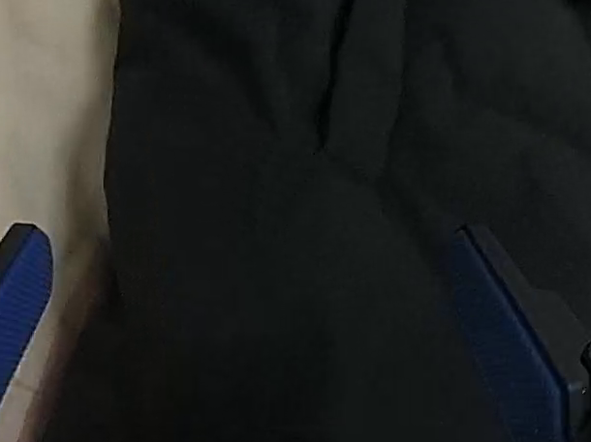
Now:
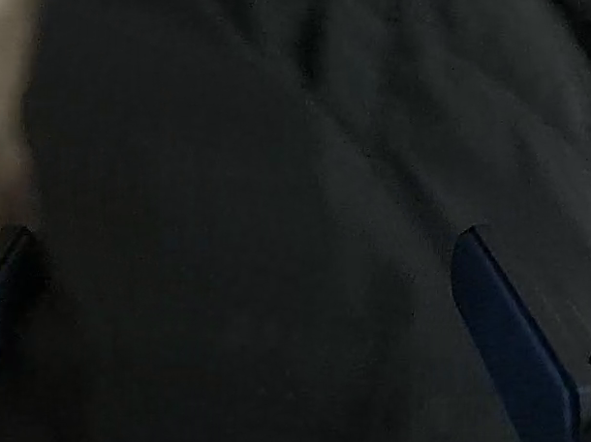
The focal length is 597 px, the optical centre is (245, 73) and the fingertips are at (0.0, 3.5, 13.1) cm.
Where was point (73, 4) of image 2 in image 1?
[127, 113]
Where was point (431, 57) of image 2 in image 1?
[440, 104]
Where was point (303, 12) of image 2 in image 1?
[321, 84]
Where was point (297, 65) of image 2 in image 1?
[313, 128]
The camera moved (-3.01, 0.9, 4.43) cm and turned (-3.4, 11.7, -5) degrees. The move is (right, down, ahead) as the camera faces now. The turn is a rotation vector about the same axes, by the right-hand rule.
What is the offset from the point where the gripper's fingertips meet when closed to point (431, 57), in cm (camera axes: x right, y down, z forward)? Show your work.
In image 1: (440, 104)
Lens distortion: small
Without the rotation = (440, 104) rotated by (3.4, -11.7, 5) degrees = (310, 79)
Parallax in x = 310 - 431 = -121 px
Pixels from centre = 310 - 245 = 65 px
Depth = (focal length * move right - pixels from centre * move ahead) / parallax = (597 * (-3.01) - 65 * 4.43) / (-121) = (-1796.97 - 287.95) / (-121) = -2084.92 / (-121) = 17.2 cm
Right of the camera ~ 5.6 cm
Down from the camera ~ -0.5 cm
From the fingertips = (right, down, depth) - fingertips = (5.6, -0.5, 17.2) - (0.0, 3.5, 13.1) = (5.6, -4.0, 4.1) cm
Between the fingers? no
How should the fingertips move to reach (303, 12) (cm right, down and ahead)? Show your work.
In image 1: (321, 84)
Lens distortion: small
Without the rotation = (321, 84) rotated by (3.4, -11.7, 5) degrees = (199, 50)
Parallax in x = 199 - 303 = -104 px
Pixels from centre = 199 - 245 = -46 px
Depth = (focal length * move right - pixels from centre * move ahead) / parallax = (597 * (-3.01) - (-46) * 4.43) / (-104) = (-1796.97 - (-203.78)) / (-104) = -1593.19 / (-104) = 15.3 cm
Right of the camera = (x - centre x) * depth / focal length = (303 - 245) * 15.3 / 597 = 1.5 cm
Down from the camera = (y - centre y) * depth / focal length = (12 - 73) * 15.3 / 597 = -1.6 cm
From the fingertips = (right, down, depth) - fingertips = (1.5, -1.6, 15.3) - (0.0, 3.5, 13.1) = (1.5, -5.1, 2.2) cm
Between the fingers? no
